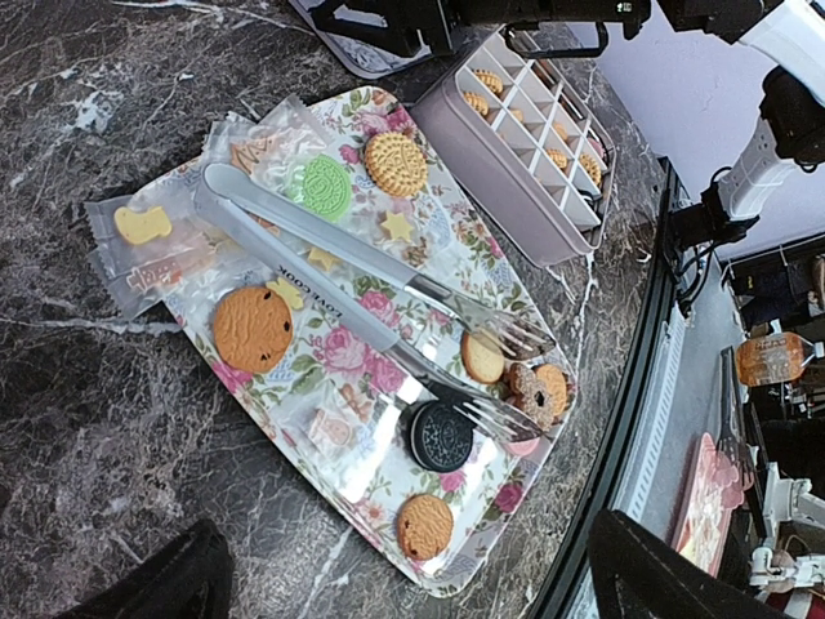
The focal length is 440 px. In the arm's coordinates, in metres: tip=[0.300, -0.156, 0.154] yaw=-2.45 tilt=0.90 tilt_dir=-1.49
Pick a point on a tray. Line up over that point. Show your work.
Tray: at (330, 374)
Spot straight below the gripper: (249, 483)
Offset right in the image: about 0.043 m
Offset up in the image: about 0.060 m
Image right, in the arm's axes = (cos(yaw), sin(yaw)) = (cos(-2.45), sin(-2.45)) = (-0.770, -0.638)
Image up, in the arm's axes = (-sin(yaw), cos(yaw)) = (0.638, -0.770)
Move = offset right * image right + offset up * image up = 0.043 * (-0.770, -0.638) + 0.060 * (0.638, -0.770) = (0.005, -0.074) m
Goal = tip + move = (0.300, -0.156) + (0.005, -0.074) = (0.305, -0.230) m
Length of the move = sqrt(0.005^2 + (-0.074)^2) = 0.074 m
Lined up before moving (within 0.02 m)? 0.074 >= 0.02, so no
